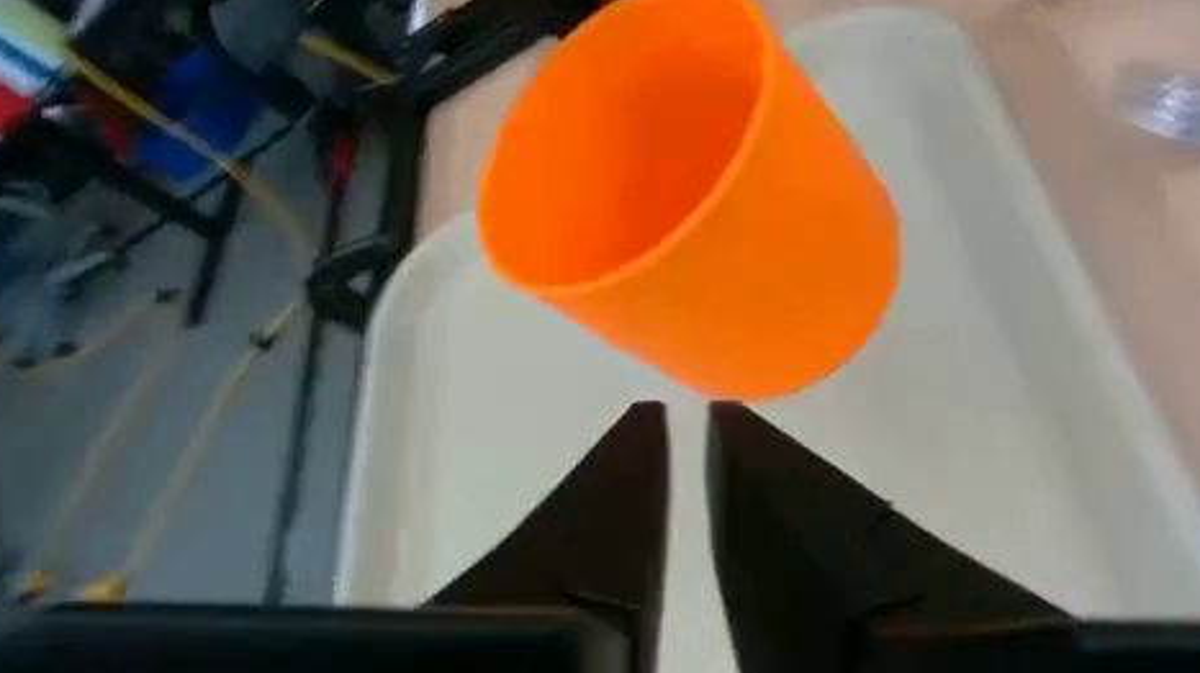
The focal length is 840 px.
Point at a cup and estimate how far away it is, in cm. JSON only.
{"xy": [671, 114], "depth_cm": 24.1}
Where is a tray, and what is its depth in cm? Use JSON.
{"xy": [985, 417], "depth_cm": 28.5}
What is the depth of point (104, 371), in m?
2.602
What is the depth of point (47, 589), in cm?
214.4
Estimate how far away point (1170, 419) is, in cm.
25.4
